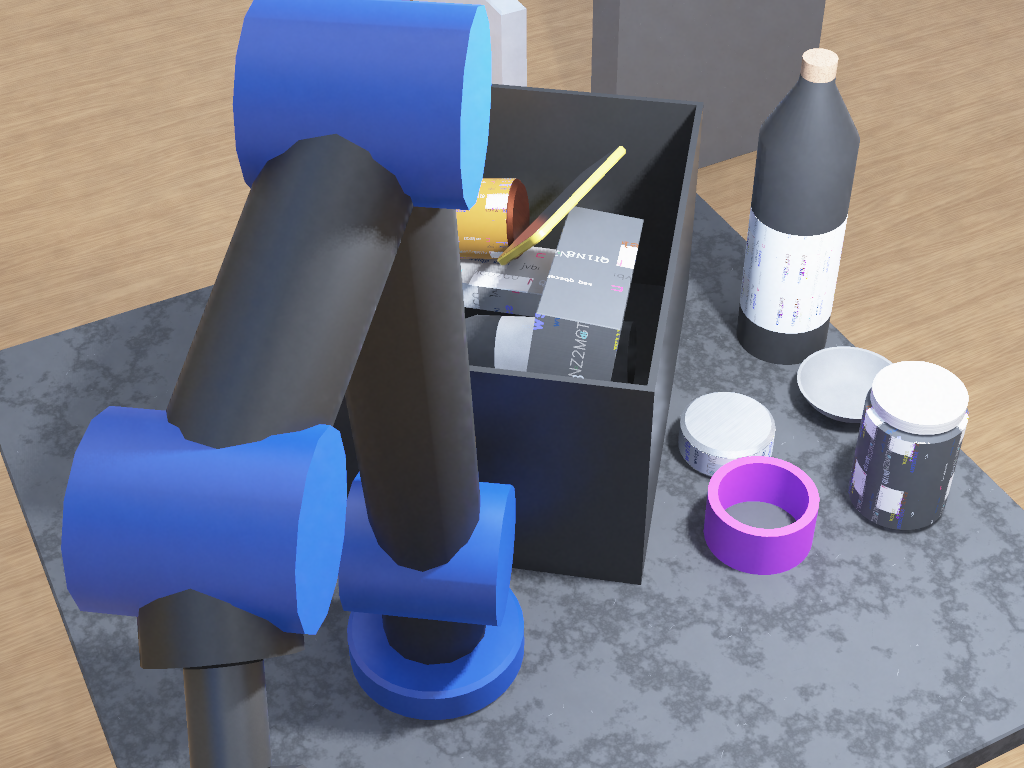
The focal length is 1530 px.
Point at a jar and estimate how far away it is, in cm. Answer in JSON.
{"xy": [908, 445], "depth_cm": 124.2}
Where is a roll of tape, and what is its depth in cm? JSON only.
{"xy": [769, 489], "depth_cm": 133.0}
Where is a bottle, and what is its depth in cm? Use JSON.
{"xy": [798, 217], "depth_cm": 135.7}
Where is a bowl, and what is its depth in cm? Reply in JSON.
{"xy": [839, 380], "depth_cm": 145.1}
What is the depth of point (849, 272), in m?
2.694
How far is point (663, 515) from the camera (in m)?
1.332
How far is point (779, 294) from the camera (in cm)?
141.9
